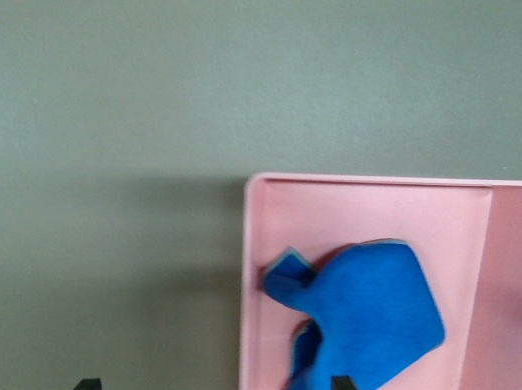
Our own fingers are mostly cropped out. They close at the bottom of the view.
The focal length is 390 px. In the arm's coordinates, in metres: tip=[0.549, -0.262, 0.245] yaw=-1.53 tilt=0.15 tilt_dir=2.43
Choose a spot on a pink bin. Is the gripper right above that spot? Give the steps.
Pink bin: at (485, 237)
Where the gripper would land: (247, 273)
Offset right in the picture ≈ 0.233 m
Offset up in the picture ≈ 0.009 m
Picture right, in the arm's axes = (cos(yaw), sin(yaw)) = (cos(-1.53), sin(-1.53)) = (0.041, -0.999)
Picture up, in the arm's axes = (-sin(yaw), cos(yaw)) = (0.999, 0.041)
Move = offset right × picture right + offset up × picture up = 0.233 × (0.041, -0.999) + 0.009 × (0.999, 0.041) = (0.019, -0.232) m
Goal = tip + move = (0.549, -0.262) + (0.019, -0.232) = (0.568, -0.494) m
Distance to move = √(0.019² + (-0.232)²) = 0.233 m
Lined up (within 0.02 m)? 0.233 ≥ 0.02, so no
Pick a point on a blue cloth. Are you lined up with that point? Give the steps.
Blue cloth: at (369, 304)
Where the gripper would land: (247, 273)
Offset right in the picture ≈ 0.112 m
Offset up in the picture ≈ -0.051 m
Picture right, in the arm's axes = (cos(yaw), sin(yaw)) = (cos(-1.53), sin(-1.53)) = (0.041, -0.999)
Picture up, in the arm's axes = (-sin(yaw), cos(yaw)) = (0.999, 0.041)
Move = offset right × picture right + offset up × picture up = 0.112 × (0.041, -0.999) + (-0.051) × (0.999, 0.041) = (-0.046, -0.114) m
Goal = tip + move = (0.549, -0.262) + (-0.046, -0.114) = (0.503, -0.376) m
Distance to move = √((-0.046)² + (-0.114)²) = 0.123 m
Lined up (within 0.02 m)? 0.123 ≥ 0.02, so no
